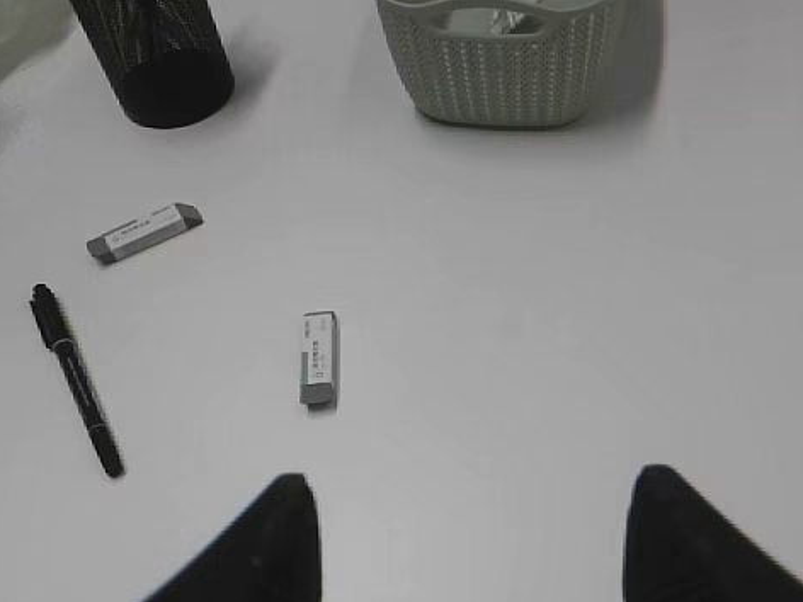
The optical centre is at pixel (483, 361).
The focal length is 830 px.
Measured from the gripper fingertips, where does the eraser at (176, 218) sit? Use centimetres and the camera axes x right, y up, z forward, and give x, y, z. (-17.7, 10.8, 36.4)
